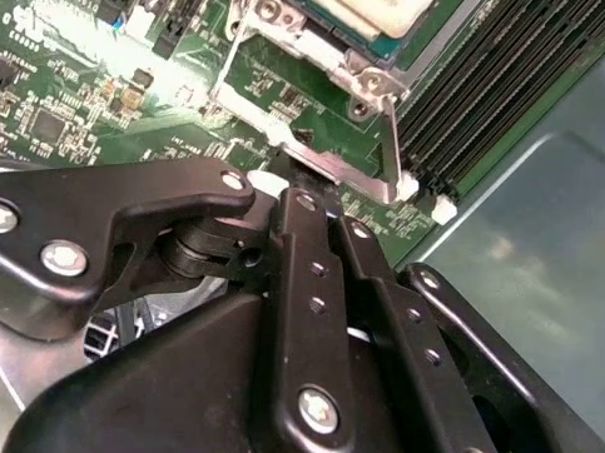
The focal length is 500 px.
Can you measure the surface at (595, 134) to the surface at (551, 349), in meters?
0.078 m.
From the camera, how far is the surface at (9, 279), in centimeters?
6.2 cm.
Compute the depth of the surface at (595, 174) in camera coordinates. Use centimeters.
17.2 cm.
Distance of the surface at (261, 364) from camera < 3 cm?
No.
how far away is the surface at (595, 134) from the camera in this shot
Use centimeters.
18.0 cm.
